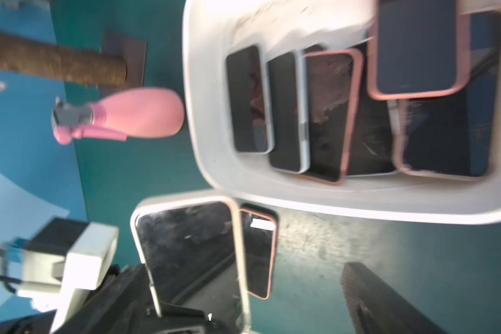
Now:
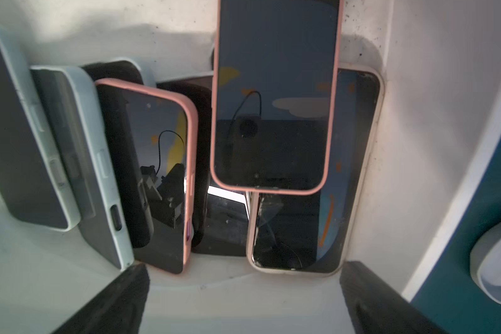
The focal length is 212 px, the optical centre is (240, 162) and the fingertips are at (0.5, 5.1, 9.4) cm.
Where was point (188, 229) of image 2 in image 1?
[348, 138]
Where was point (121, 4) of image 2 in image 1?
[310, 22]
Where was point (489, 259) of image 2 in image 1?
out of view
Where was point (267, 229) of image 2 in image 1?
[416, 136]
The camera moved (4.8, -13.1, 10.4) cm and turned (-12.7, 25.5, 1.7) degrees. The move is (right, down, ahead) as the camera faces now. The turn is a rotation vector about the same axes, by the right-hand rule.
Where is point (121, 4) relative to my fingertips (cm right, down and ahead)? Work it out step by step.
In image 1: (310, 22)
Lens distortion: small
Without the rotation = (310, 22) rotated by (12.7, -25.5, -1.7) degrees = (211, -50)
Disparity in x = 211 - 121 = 90 px
Pixels from centre = 211 - 240 = -29 px
Depth = (focal length · move right - pixels from centre · move ahead) / disparity = (212 · 4.8 - (-29) · 10.4) / 90 = (1017.6 - (-301.6)) / 90 = 1319.2 / 90 = 14.7 cm
Right of the camera ≈ -8.3 cm
Down from the camera ≈ -10.2 cm
From the fingertips = (right, down, depth) - fingertips = (-8.3, -10.2, 14.7) - (0.5, 5.1, 9.4) = (-8.8, -15.3, 5.3) cm
Would closing now pinch that exact spot? no
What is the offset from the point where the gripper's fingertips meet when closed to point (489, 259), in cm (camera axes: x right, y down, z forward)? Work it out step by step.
In image 1: out of view, so can't triangulate
Estimated depth ≈ 20.5 cm
Right of the camera ≈ 24.1 cm
Down from the camera ≈ 8.9 cm
From the fingertips = (right, down, depth) - fingertips = (24.1, 8.9, 20.5) - (0.5, 5.1, 9.4) = (23.6, 3.8, 11.1) cm
Would closing now pinch that exact spot? no
